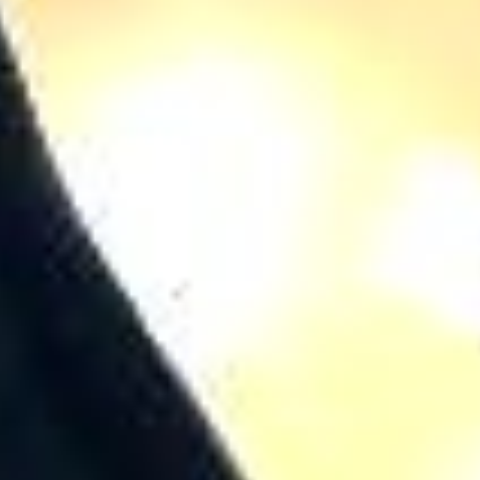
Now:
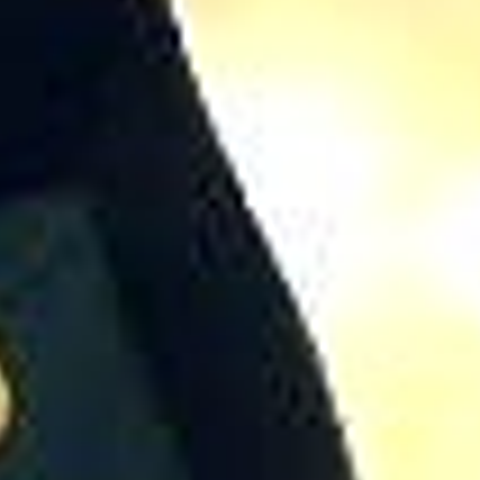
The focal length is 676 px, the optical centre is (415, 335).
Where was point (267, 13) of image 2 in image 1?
[172, 4]
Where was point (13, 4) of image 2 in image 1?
out of view
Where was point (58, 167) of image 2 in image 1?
out of view
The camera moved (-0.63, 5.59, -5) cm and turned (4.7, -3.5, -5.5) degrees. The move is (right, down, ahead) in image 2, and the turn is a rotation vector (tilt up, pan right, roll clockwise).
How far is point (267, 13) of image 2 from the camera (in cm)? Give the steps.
Match in image 1: (172, 4)
Lens distortion: too large to triangulate
Estimated depth: about 62.3 cm
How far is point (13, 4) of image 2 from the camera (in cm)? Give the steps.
Match in image 1: out of view, so can't triangulate
Estimated depth: about 27.7 cm
